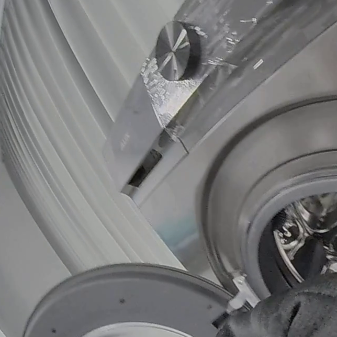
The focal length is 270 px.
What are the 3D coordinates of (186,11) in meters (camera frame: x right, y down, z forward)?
(0.007, -0.155, 0.265)

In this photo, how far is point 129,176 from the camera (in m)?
0.453

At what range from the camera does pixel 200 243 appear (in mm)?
412

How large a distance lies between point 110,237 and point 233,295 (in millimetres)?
1808

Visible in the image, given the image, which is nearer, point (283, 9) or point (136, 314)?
point (283, 9)

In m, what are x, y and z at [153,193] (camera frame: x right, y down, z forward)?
(-0.024, 0.038, 0.442)

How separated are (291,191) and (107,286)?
0.987 ft

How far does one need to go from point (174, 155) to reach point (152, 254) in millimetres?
1455

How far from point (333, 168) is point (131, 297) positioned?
0.333 meters

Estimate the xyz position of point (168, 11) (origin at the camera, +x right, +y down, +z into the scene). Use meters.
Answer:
(-0.038, -0.542, 0.940)

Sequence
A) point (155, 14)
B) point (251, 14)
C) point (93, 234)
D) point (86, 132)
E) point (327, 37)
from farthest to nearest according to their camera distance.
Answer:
1. point (93, 234)
2. point (86, 132)
3. point (155, 14)
4. point (251, 14)
5. point (327, 37)

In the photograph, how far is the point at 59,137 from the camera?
6.792 ft

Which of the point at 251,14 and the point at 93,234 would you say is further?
the point at 93,234

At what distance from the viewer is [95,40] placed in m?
1.314

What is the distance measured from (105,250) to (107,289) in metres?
2.013

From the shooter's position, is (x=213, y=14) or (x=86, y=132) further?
(x=86, y=132)

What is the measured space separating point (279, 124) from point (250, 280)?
0.252m

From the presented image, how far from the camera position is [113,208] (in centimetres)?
183.0

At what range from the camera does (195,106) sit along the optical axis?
29.3cm

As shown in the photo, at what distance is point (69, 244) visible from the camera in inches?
122.41

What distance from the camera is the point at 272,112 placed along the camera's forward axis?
23.1 centimetres

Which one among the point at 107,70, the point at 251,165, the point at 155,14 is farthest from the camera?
the point at 107,70

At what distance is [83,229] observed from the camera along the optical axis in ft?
8.110
